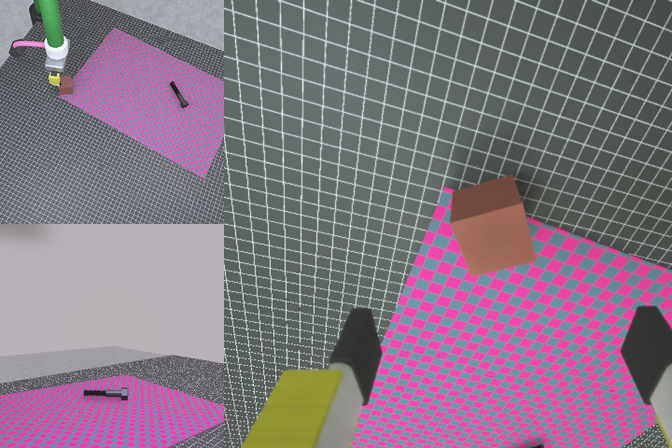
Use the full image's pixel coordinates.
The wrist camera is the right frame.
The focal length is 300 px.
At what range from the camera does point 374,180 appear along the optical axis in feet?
0.69

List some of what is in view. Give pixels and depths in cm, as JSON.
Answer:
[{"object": "cube", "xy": [491, 226], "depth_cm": 17.4}]

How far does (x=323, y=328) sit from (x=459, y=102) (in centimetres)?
23.7

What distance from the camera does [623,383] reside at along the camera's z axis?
319mm

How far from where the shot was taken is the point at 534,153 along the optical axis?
0.642ft

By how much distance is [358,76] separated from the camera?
0.18 m

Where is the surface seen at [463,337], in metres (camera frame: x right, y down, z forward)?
(0.015, 0.108, 0.288)

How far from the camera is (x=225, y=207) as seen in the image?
229mm

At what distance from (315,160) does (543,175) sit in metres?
0.15

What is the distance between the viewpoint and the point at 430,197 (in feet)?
0.71

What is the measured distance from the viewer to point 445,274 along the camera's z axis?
0.818ft

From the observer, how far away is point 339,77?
0.590 ft

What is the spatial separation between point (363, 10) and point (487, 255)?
5.89 inches

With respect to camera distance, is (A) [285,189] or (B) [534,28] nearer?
(B) [534,28]

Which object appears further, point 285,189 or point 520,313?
point 520,313

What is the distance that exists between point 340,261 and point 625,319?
0.841ft

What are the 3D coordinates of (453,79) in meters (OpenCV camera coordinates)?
(0.003, -0.084, 0.176)
